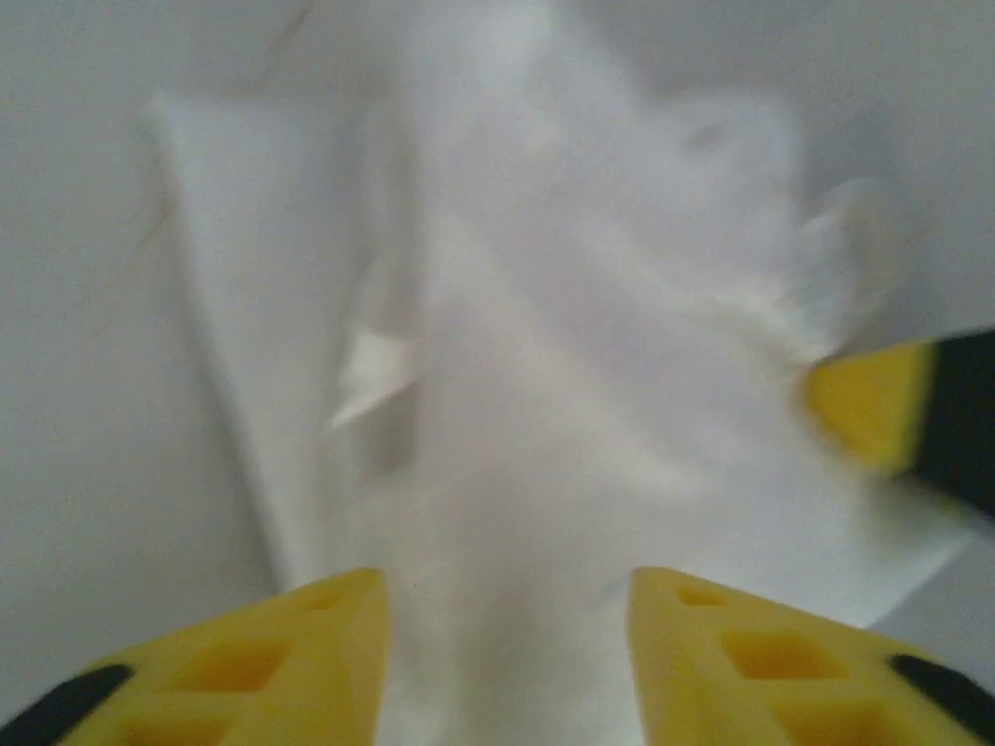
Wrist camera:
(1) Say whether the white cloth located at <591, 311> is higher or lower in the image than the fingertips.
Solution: In the image, the white cloth located at <591, 311> appears higher than the fingertips.
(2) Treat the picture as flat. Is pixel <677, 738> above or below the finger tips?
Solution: In the picture, pixel <677, 738> is below the finger tips.
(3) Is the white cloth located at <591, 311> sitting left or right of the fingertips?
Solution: Right, as far as I can tell.
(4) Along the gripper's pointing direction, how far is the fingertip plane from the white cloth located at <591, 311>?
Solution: 10.8 centimetres along the approach axis.
